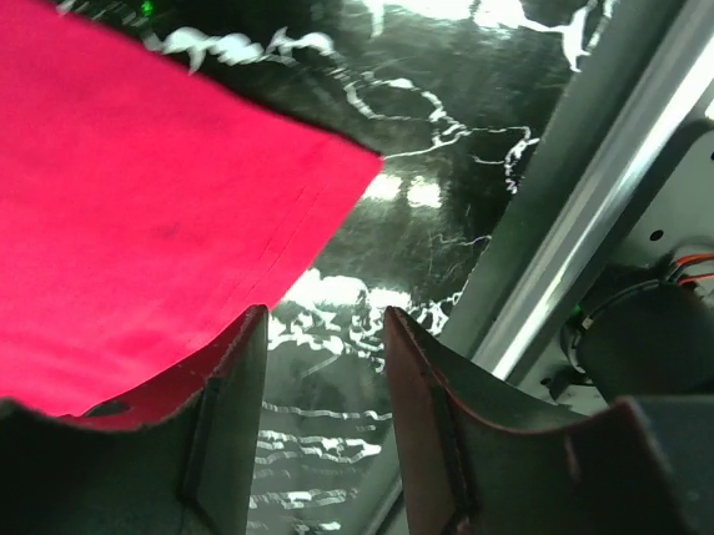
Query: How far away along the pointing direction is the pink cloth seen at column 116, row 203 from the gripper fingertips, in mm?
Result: 52 mm
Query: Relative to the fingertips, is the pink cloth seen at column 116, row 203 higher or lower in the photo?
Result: higher
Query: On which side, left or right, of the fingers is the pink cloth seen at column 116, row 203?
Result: left
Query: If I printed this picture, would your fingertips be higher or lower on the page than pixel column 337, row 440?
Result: higher
